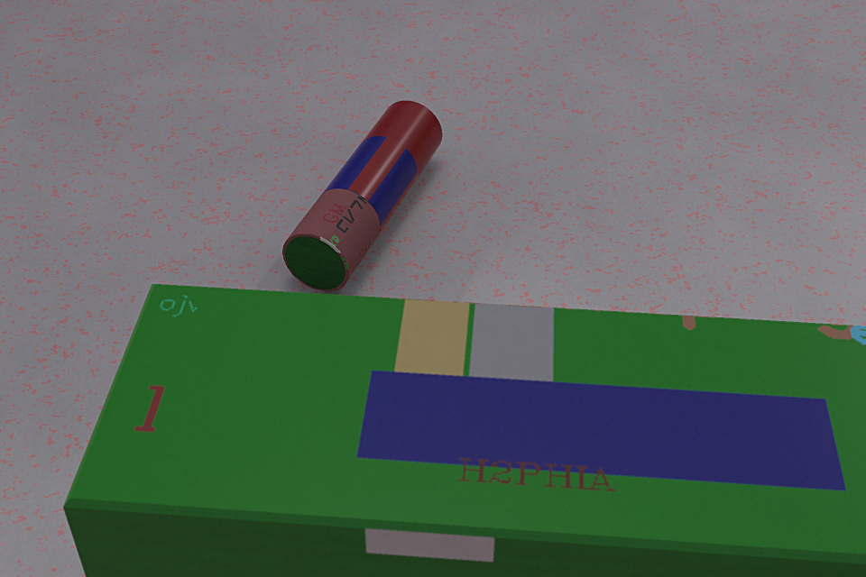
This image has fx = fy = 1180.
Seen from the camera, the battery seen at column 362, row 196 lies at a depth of 301 mm.
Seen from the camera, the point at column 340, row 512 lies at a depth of 141 mm.
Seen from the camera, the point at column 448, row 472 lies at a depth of 145 mm.
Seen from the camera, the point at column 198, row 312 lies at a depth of 167 mm.
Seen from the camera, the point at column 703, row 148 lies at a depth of 347 mm.
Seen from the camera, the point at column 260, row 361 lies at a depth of 160 mm.
